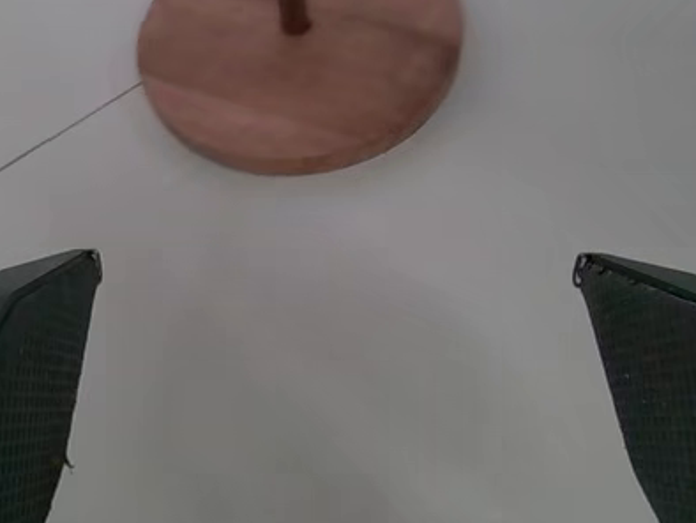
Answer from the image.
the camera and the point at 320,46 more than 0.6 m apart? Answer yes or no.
No.
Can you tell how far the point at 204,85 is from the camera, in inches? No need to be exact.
11
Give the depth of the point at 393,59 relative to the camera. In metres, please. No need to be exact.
0.28
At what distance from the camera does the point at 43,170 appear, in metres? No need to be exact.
0.28
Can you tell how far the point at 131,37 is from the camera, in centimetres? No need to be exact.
32
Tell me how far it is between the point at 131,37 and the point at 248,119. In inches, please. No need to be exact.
4
